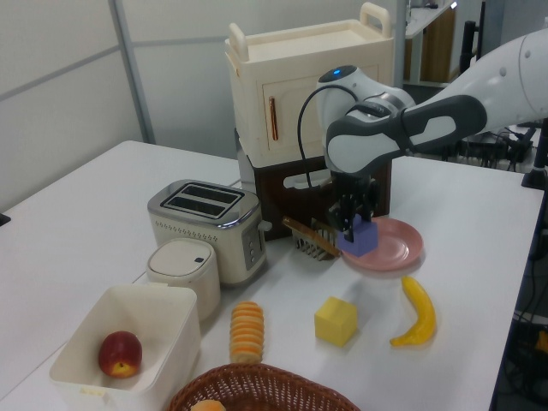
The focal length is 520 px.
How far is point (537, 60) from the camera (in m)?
0.626
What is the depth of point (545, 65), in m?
0.620
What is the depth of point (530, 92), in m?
0.641
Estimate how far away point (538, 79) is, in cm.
62.8
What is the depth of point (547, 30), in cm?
63.8
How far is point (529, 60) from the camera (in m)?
0.633
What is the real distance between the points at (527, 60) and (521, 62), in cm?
0.6
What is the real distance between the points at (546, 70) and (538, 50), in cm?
2.9
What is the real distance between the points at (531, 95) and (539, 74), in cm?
2.8
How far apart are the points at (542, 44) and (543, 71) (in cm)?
3.4
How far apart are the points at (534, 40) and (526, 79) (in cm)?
4.8
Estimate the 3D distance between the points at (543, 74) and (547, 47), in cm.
3.1
